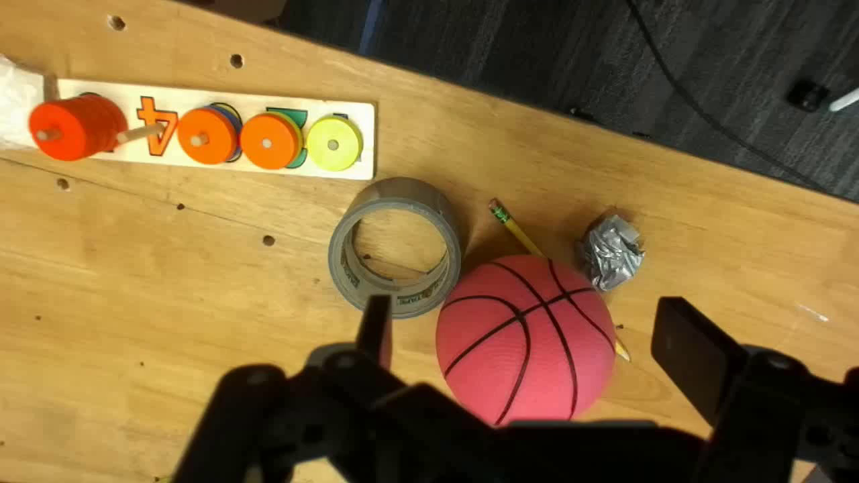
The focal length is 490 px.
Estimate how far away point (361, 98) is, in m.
0.335
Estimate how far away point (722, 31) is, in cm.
110.5
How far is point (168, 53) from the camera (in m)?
0.328
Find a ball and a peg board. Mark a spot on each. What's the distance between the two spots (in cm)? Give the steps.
Ball: at (527, 341), depth ≈ 28.1 cm
Peg board: at (235, 128), depth ≈ 32.3 cm
Difference across the image ≈ 22.6 cm
Depth difference = 32.3 − 28.1 = 4.2 cm
Straight-line distance = √(difference across the image² + depth difference²) = √(22.6² + 4.2²) = 23.0 cm
